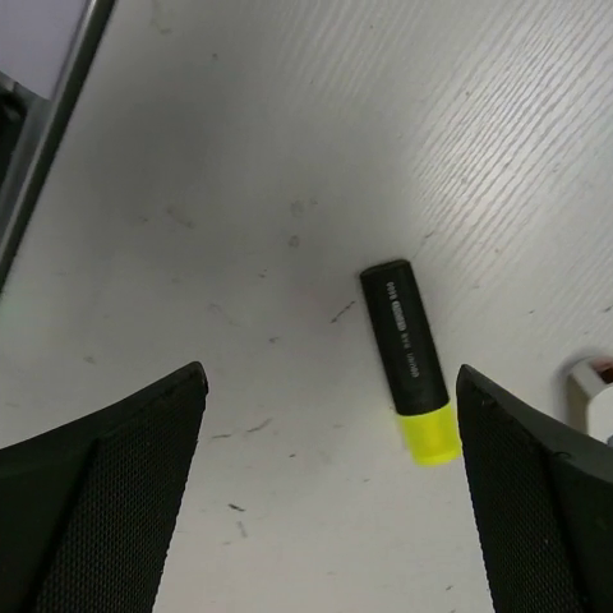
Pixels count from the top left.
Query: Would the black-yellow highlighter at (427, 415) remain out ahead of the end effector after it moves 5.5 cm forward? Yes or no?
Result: no
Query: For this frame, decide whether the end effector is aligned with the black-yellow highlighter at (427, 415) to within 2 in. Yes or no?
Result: no
